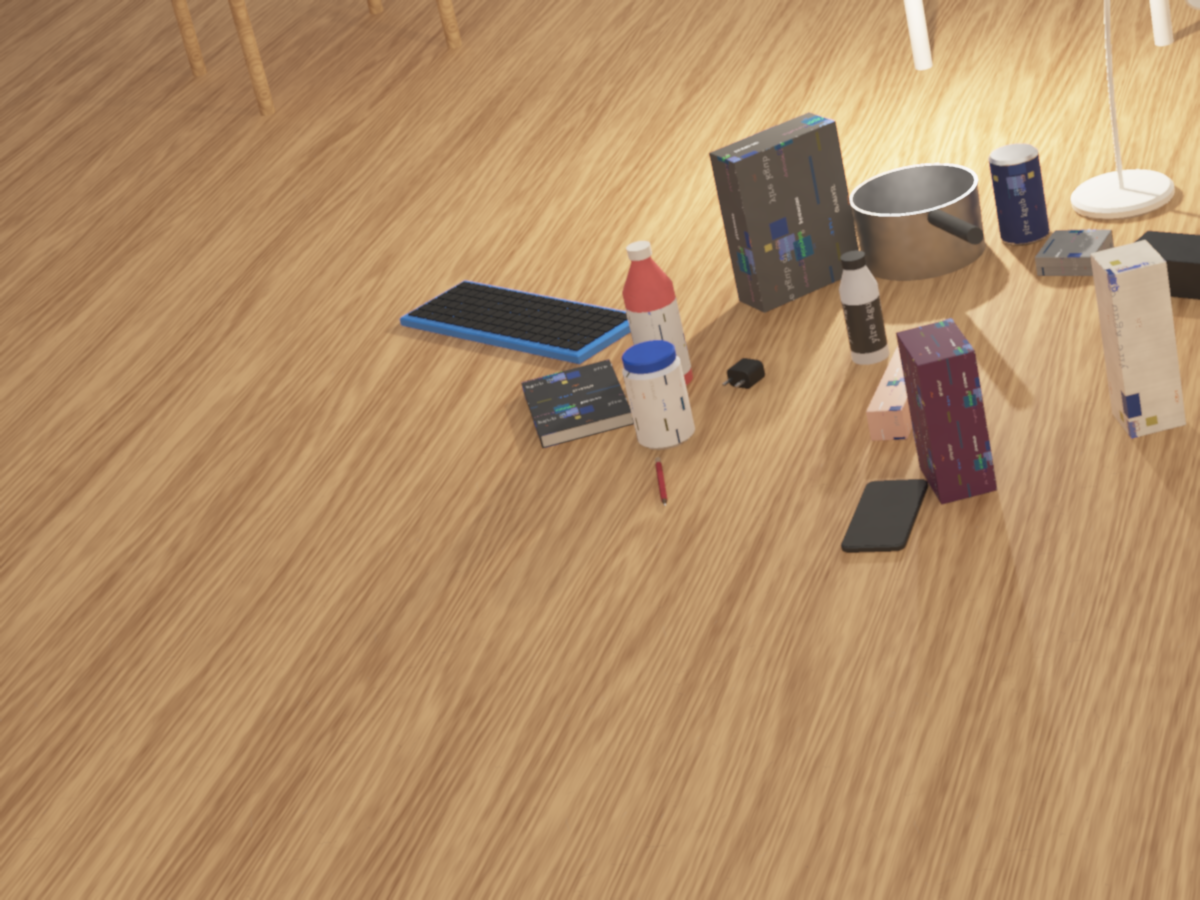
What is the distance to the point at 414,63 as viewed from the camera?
15.437ft

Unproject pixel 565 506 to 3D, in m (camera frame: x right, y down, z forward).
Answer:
(-0.040, 0.066, 3.007)

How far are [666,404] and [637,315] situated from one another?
6.93 inches

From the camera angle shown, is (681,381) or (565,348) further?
(565,348)

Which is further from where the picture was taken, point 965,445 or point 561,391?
point 561,391

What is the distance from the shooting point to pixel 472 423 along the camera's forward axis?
3.265 metres

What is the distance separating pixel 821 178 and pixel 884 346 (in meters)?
0.300

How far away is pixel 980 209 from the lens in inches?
133.52

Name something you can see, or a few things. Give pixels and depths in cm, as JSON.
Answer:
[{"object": "pot", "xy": [922, 232], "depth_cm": 333.5}, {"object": "can", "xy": [1019, 194], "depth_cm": 335.8}]

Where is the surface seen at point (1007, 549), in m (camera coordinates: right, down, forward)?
(0.429, 0.105, 2.705)

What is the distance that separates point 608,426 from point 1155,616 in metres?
0.851

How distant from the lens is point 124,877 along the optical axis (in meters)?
2.504

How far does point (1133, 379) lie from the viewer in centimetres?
283.1

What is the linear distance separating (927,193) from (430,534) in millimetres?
912

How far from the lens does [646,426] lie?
3.070 m

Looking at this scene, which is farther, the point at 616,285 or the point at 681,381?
the point at 616,285

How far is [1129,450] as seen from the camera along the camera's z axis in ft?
9.316

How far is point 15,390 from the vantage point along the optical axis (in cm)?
369.3
